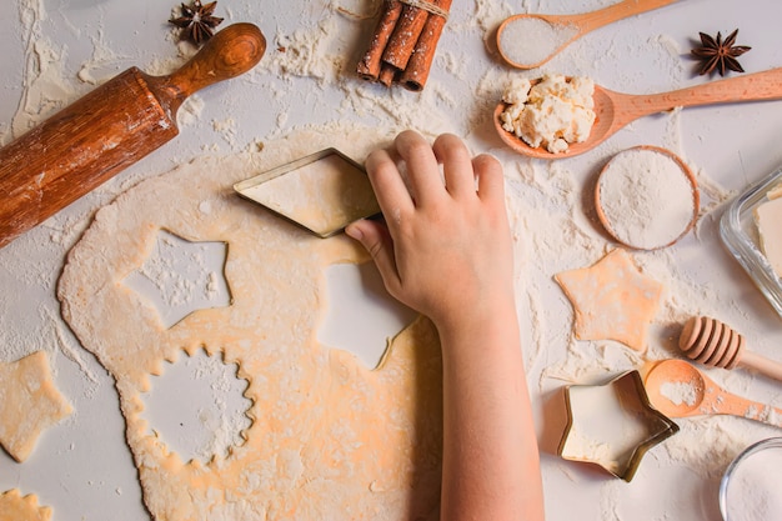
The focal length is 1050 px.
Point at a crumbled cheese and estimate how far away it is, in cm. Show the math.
Pixel: (550, 111)
Edge pixels: (501, 114), (592, 108)
Apparent size = sqrt((592 - 501)^2 + (114 - 108)^2) = 91 px
True size: about 5.0 cm
Distance from the camera = focal length * true size / apparent size = 1050 * 5.0 / 91 = 57.7 cm
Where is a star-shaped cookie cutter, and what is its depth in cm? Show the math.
Pixel: (612, 425)
Edge pixels: (565, 429), (672, 421)
Apparent size = sqrt((672 - 565)^2 + (429 - 421)^2) = 107 px
True size: about 5.9 cm
Distance from the camera = focal length * true size / apparent size = 1050 * 5.9 / 107 = 57.9 cm
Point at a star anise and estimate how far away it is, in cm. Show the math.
Pixel: (720, 54)
Edge pixels: (692, 54), (751, 48)
Apparent size = sqrt((751 - 692)^2 + (54 - 48)^2) = 59 px
True size: about 3.4 cm
Distance from the camera = focal length * true size / apparent size = 1050 * 3.4 / 59 = 60.5 cm
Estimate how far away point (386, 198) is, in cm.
55.8
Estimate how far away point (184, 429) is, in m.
0.571
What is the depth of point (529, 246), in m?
0.591
